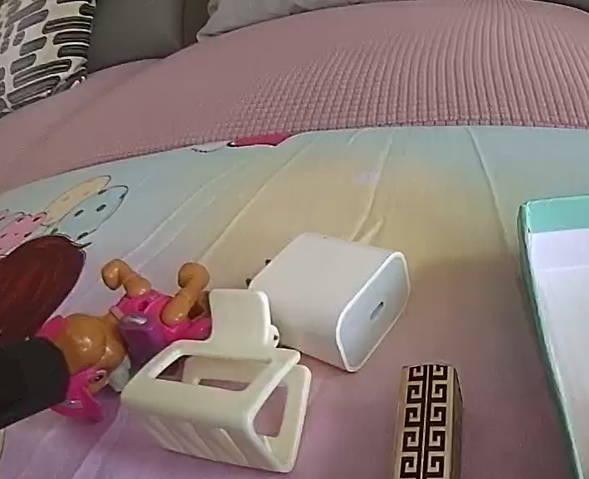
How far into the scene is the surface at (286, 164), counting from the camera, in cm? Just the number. 29.5
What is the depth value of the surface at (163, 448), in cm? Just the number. 16.1
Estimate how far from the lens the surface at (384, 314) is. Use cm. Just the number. 17.0
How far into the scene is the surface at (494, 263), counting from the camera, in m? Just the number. 0.183
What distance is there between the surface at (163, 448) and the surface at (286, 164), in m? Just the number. 0.179
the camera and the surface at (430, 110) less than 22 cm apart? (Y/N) N
